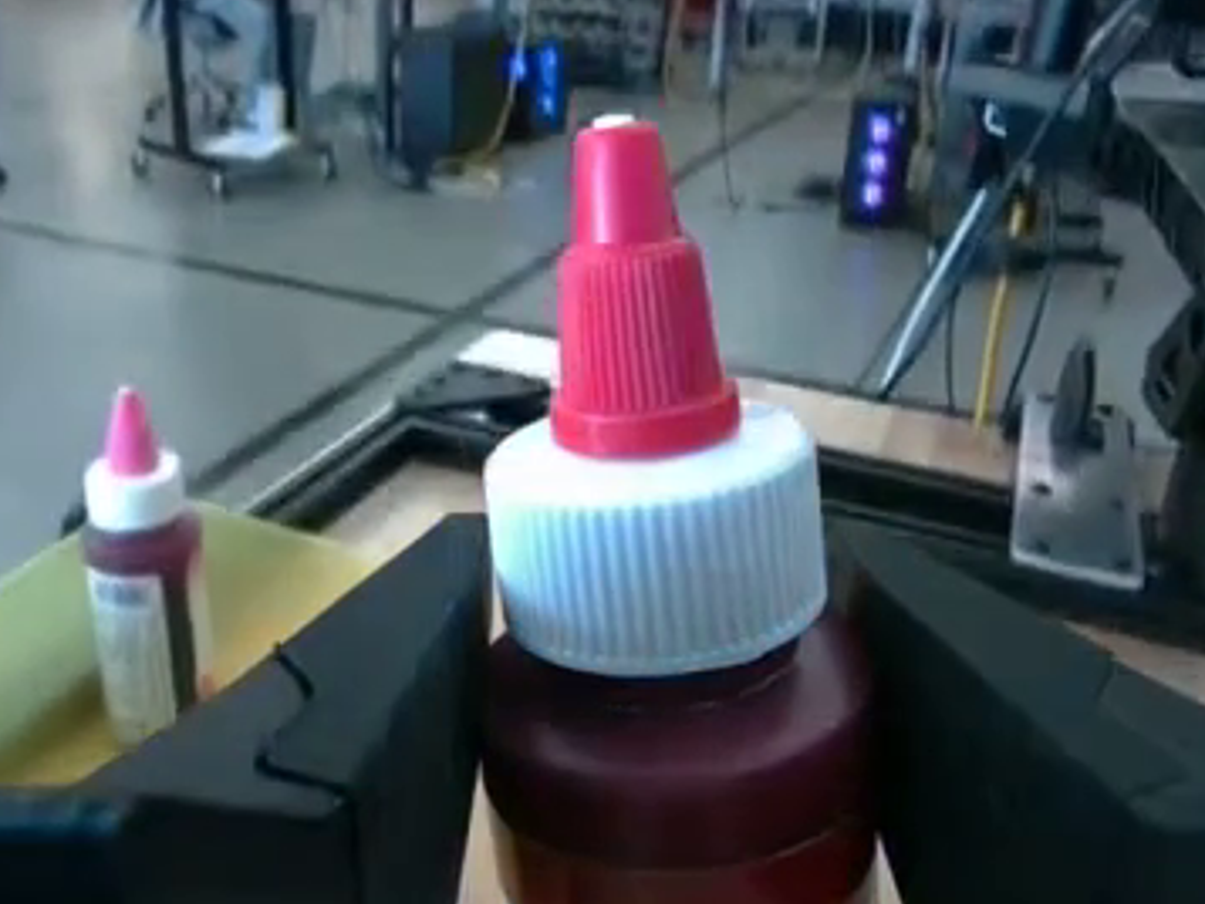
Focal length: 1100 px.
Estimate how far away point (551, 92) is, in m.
4.862
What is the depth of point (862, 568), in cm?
9.4
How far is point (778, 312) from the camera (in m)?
3.187
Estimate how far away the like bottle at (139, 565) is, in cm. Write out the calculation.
Real size: about 3.1 cm
Edges: (86, 565), (194, 565)
Apparent size = 194 - 86 = 108 px
Distance = focal length * real size / apparent size = 1100 * 3.1 / 108 = 31.6 cm
